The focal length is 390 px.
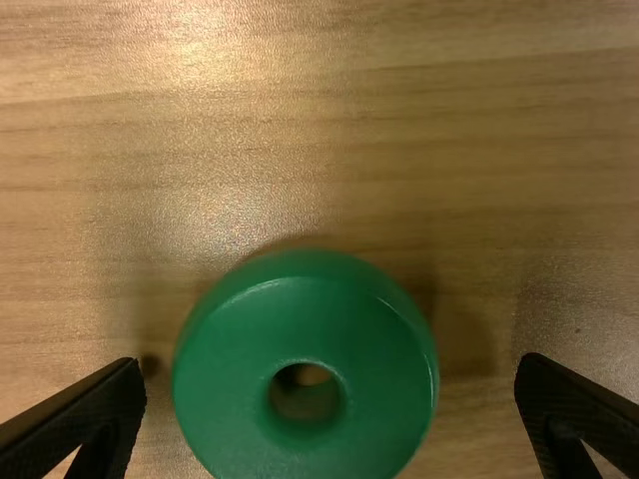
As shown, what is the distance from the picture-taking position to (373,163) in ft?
0.292

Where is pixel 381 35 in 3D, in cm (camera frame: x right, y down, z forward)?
(1.3, -4.4, 8.4)

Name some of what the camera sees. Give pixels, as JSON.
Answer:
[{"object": "dark green ring", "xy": [231, 390]}]

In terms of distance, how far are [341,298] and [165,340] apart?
0.050m

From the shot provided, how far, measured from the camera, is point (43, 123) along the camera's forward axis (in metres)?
0.086

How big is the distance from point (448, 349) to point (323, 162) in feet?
0.183

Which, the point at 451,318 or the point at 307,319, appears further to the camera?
the point at 451,318

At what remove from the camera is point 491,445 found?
0.337ft

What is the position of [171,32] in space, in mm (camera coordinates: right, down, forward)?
(-33, -44, 83)

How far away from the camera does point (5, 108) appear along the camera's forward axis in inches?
3.37

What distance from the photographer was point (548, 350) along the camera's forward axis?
9.8 cm

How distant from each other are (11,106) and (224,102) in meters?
0.047

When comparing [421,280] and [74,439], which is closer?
[74,439]

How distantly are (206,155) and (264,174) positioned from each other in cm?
1.4

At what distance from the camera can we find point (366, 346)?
0.249ft

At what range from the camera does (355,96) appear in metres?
0.086

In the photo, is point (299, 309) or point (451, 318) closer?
point (299, 309)

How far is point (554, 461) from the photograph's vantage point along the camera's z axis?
68mm
